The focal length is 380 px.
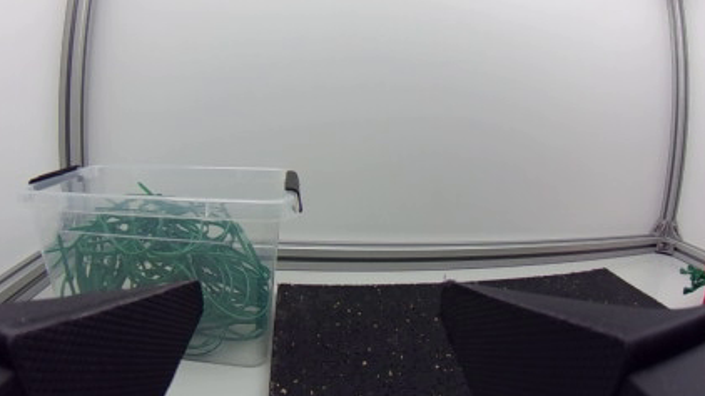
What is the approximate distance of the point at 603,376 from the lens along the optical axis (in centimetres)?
4.3

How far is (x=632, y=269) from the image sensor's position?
2.089ft

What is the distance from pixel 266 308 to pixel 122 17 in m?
0.551

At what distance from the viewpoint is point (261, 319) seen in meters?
0.333

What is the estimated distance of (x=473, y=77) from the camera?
0.629m

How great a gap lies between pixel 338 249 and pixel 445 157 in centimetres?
24.5

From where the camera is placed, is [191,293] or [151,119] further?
[151,119]

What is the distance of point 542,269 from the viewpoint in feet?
2.147

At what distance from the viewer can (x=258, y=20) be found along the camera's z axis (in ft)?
1.822

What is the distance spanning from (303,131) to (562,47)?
0.546 m

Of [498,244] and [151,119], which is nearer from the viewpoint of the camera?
[151,119]

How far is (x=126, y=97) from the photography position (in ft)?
1.790

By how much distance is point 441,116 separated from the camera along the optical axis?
63.5 cm

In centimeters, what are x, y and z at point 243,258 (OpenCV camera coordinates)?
(-9.1, 5.1, 30.7)

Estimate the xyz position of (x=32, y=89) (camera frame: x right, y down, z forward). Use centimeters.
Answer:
(-47.5, -16.2, 40.0)

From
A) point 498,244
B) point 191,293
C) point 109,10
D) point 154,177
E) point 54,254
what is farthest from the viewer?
point 498,244

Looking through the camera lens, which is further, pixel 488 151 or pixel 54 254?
pixel 488 151

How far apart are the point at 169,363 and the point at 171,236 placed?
237 mm

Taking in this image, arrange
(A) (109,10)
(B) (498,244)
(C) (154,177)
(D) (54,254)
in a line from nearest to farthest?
(D) (54,254), (C) (154,177), (A) (109,10), (B) (498,244)

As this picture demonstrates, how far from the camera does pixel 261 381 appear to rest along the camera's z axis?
1.059 feet

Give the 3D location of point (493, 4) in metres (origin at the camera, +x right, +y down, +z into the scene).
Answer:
(0.269, -0.355, 0.605)

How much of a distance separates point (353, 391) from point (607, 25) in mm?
869

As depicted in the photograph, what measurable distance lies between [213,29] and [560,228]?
0.774 metres
